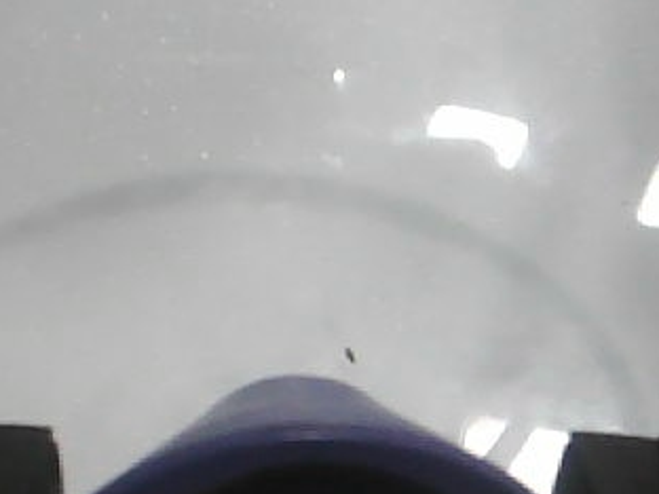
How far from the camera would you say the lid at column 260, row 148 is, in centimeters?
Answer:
20.7 cm
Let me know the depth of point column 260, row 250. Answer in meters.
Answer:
0.210 m
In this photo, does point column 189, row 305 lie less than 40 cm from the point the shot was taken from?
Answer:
yes
